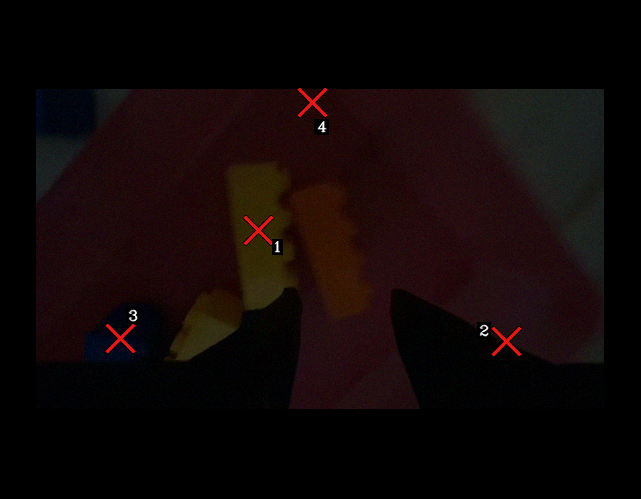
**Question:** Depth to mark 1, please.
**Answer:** The camera is 12 centimetres from mark 1.

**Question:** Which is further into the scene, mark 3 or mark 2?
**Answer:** I'd go with mark 2.

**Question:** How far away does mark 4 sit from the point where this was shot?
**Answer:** Estimated at 14 centimetres.

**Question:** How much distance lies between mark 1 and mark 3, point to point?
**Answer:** About 8 centimetres, straight-line.

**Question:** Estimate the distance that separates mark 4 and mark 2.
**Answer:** 21 centimetres

